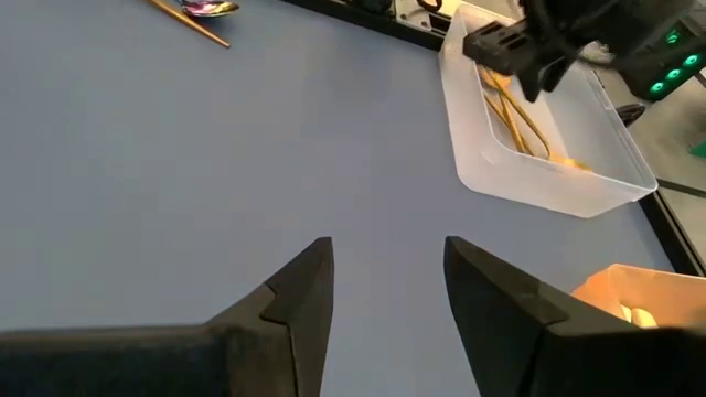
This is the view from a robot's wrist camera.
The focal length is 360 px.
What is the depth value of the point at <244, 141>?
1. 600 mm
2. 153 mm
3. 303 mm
3
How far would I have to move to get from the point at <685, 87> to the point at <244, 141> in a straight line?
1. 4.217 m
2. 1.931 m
1
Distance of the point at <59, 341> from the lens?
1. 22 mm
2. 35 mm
2
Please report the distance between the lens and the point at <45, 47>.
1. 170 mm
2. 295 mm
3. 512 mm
2
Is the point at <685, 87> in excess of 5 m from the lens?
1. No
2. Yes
1
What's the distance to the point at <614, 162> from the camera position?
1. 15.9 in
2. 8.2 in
1
